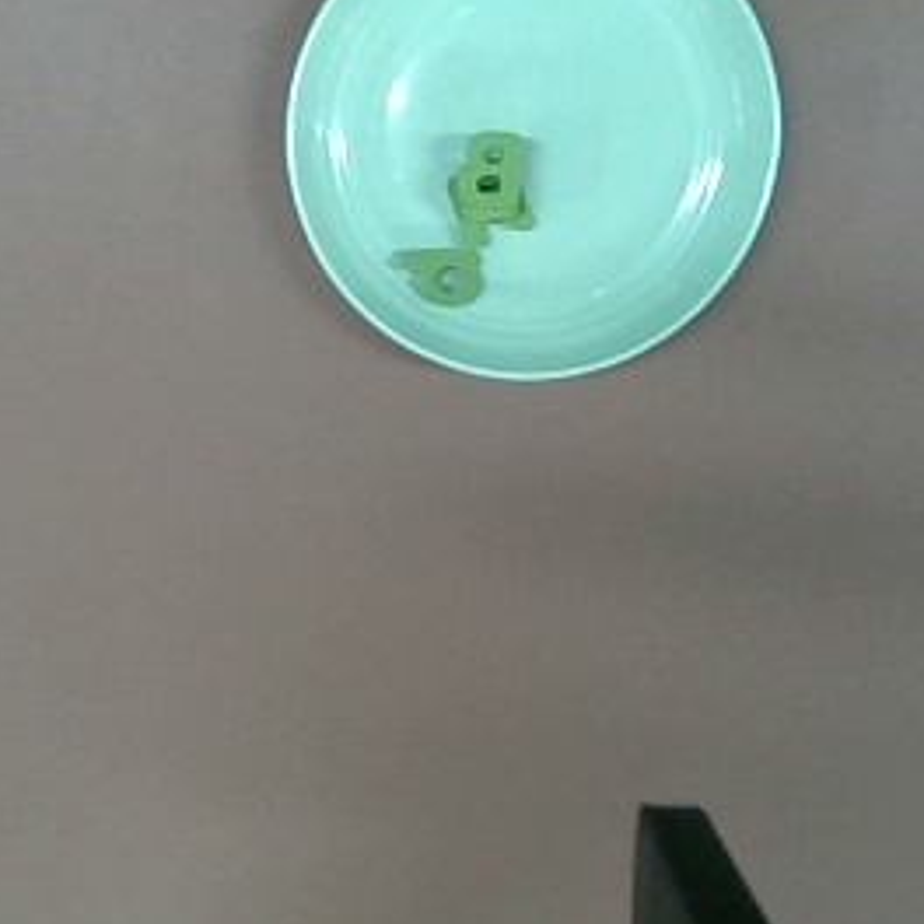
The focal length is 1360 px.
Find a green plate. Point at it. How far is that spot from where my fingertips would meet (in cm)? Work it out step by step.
Where the fingertips would meet: pixel (234, 881), depth ~ 16.4 cm
Green plate: pixel (561, 19), depth ~ 56.4 cm
Forward = object depth - fingertip depth = 56.4 - 16.4 = 40.0 cm
Right of the fingertips ~ 11.1 cm
Down from the fingertips ~ -20.8 cm
Distance = sqrt(forward**2 + right**2 + down**2) = sqrt(40.0**2 + 11.1**2 + (-20.8)**2) = 46.4 cm
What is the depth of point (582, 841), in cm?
63.2
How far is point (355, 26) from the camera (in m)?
0.560
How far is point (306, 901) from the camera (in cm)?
64.4
